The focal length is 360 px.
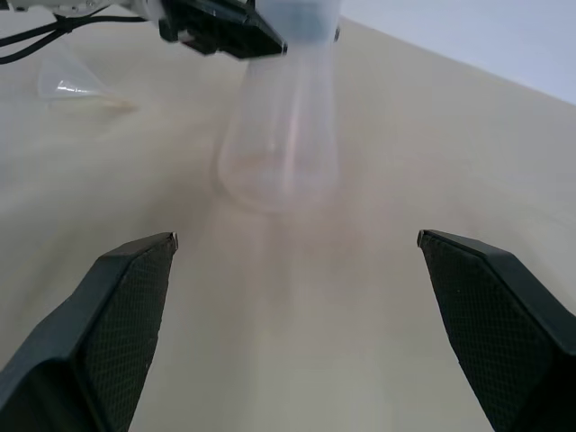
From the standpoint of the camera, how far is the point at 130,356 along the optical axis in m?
0.07

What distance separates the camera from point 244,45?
18.8cm

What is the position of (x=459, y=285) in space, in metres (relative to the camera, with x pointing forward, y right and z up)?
(0.081, 0.040, -0.016)

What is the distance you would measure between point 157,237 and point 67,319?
39 millimetres

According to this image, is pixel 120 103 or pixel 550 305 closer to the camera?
pixel 550 305

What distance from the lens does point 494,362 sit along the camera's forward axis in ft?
0.23

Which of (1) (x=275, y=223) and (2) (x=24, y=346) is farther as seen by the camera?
(1) (x=275, y=223)

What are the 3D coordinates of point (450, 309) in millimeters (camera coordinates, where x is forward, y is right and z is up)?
(85, 40, -23)

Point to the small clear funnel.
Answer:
[64, 77]

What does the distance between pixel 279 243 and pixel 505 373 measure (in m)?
0.20

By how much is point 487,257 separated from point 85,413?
8.1 cm

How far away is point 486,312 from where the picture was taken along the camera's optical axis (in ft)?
0.23

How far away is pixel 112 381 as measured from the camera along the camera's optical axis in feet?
0.20

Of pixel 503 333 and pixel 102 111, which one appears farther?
pixel 102 111

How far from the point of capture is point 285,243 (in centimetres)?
26.6

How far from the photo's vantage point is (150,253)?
0.08m

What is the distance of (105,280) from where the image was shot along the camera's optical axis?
6.8 centimetres
